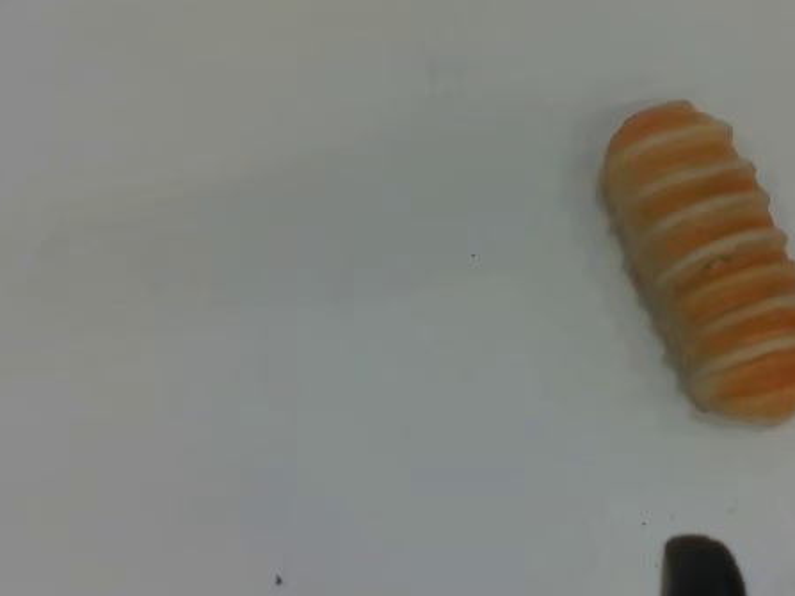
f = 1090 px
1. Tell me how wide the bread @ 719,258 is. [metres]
Probably around 0.065 metres.
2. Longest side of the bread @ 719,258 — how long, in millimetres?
Estimated 147 millimetres.
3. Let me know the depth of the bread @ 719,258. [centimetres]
Close to 45.1 centimetres.
